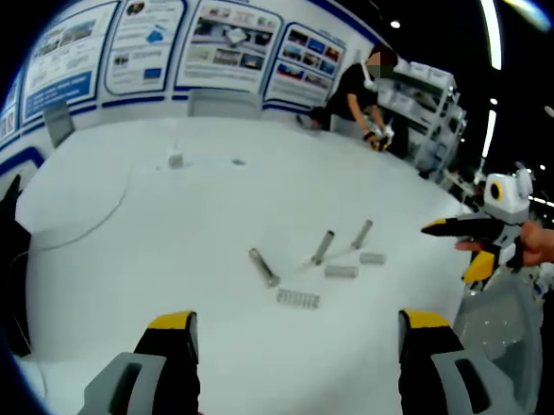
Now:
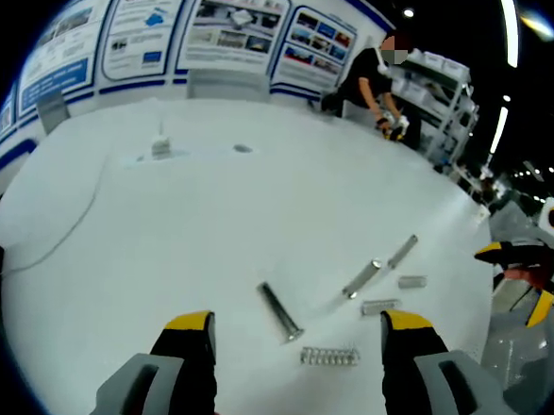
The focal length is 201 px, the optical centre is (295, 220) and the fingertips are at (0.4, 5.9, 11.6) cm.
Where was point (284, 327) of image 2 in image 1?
[266, 275]
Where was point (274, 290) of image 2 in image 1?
[260, 254]
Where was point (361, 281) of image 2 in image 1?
[323, 249]
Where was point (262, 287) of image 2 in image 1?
[252, 251]
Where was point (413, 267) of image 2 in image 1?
[374, 247]
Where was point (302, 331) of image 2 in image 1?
[279, 279]
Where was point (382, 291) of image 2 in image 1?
[345, 261]
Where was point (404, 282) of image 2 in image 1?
[366, 258]
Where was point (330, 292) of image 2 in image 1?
[303, 258]
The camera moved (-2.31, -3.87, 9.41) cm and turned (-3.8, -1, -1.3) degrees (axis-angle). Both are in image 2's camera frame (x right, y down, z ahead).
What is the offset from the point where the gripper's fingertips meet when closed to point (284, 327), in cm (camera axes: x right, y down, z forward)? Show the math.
Match in image 1: (266, 275)
Lens distortion: too large to triangulate
Depth ≈ 15.0 cm
Right of the camera ≈ -0.9 cm
Down from the camera ≈ 8.9 cm
From the fingertips = (right, down, depth) − fingertips = (-0.9, 8.9, 15.0) − (0.4, 5.9, 11.6) = (-1.3, 3.0, 3.4) cm
Between the fingers? no
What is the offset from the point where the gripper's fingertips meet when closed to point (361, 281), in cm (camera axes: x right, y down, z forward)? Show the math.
Match in image 1: (323, 249)
Lens distortion: too large to triangulate
Depth ≈ 18.2 cm
Right of the camera ≈ 6.5 cm
Down from the camera ≈ 6.0 cm
From the fingertips = (right, down, depth) − fingertips = (6.5, 6.0, 18.2) − (0.4, 5.9, 11.6) = (6.1, 0.1, 6.6) cm
Between the fingers? no
